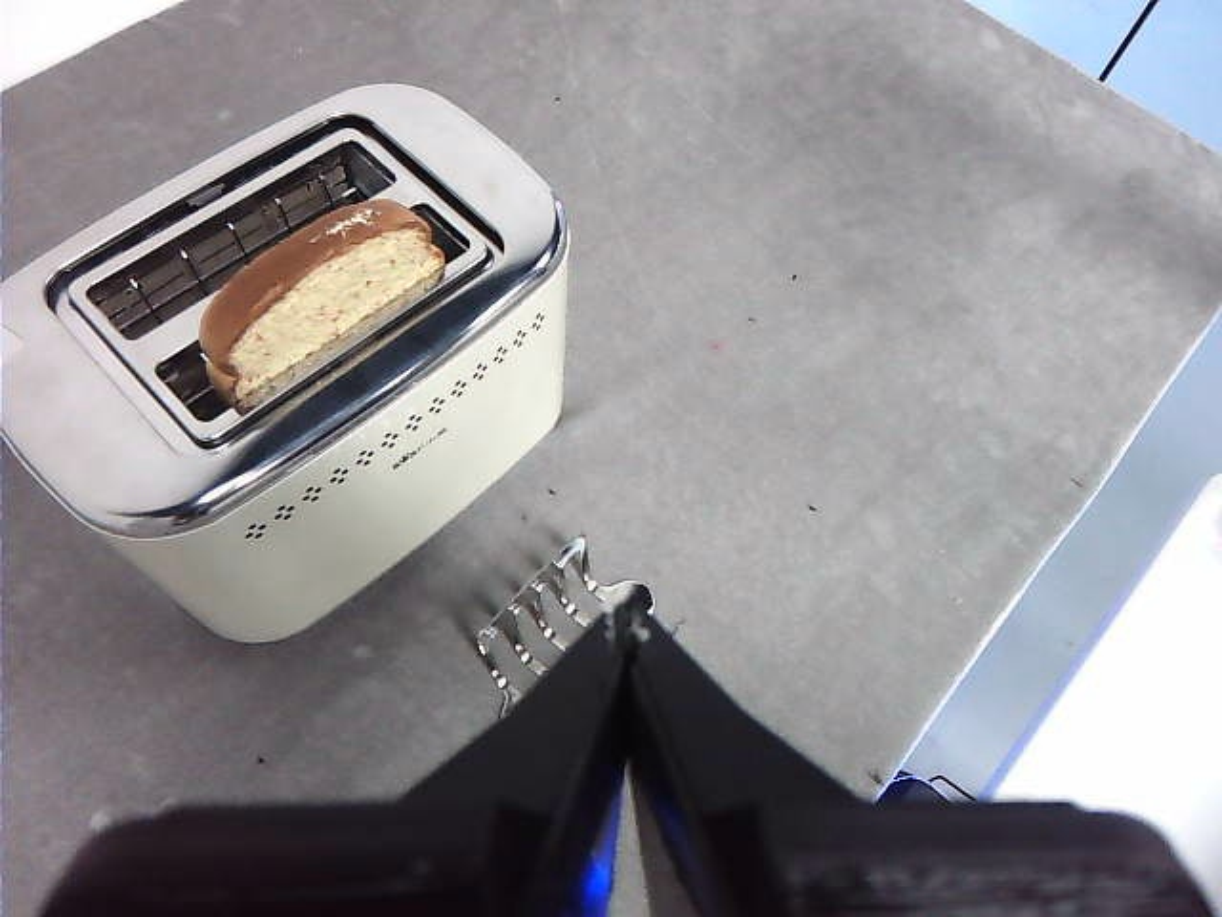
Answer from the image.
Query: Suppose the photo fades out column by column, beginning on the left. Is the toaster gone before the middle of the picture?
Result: Yes
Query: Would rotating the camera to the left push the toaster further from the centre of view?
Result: No
